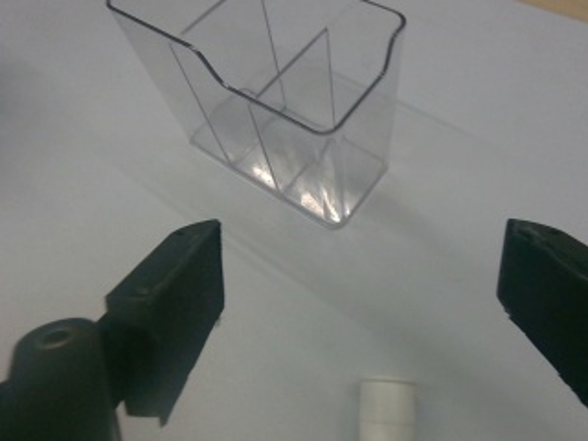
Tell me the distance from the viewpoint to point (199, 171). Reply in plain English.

It's roughly 264mm from the lens.

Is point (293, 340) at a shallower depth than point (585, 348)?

No

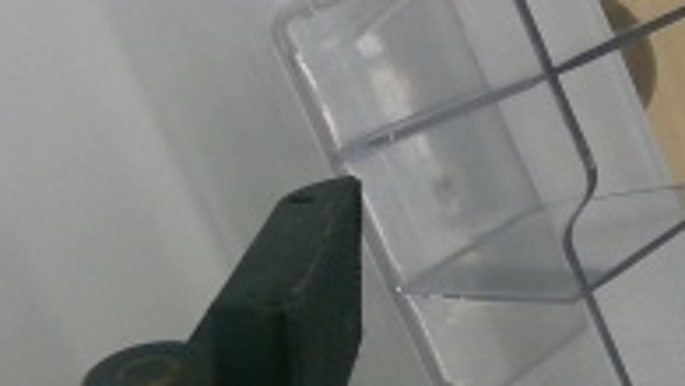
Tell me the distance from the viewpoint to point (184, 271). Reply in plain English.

It's roughly 195mm from the lens.

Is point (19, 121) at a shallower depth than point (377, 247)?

Yes

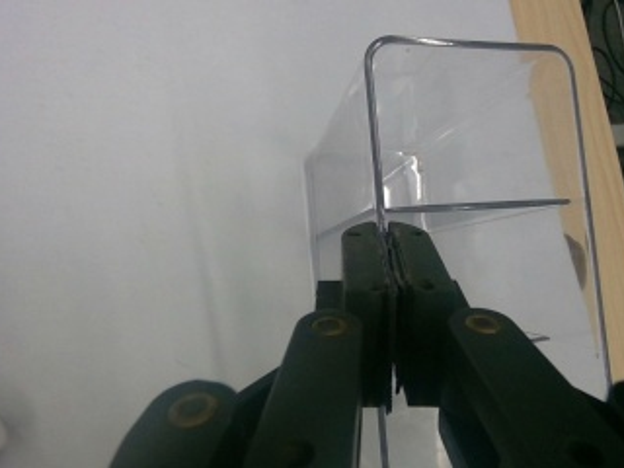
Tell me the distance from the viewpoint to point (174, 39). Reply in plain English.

It's roughly 193mm from the lens.

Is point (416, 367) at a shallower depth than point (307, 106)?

Yes

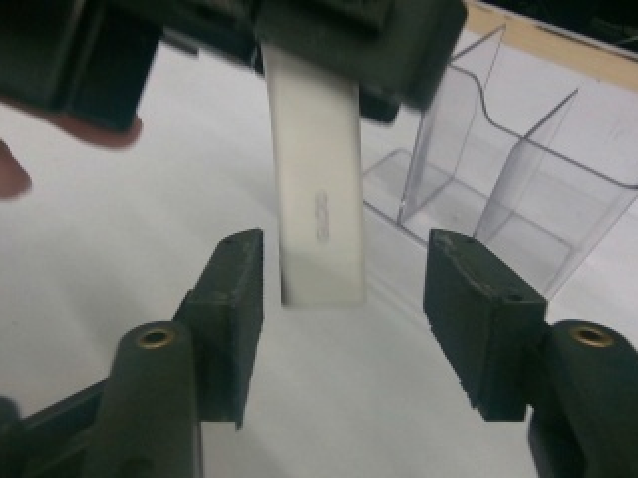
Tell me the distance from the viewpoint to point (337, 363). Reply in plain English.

It's roughly 195mm from the lens.

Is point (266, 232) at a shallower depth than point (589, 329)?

No

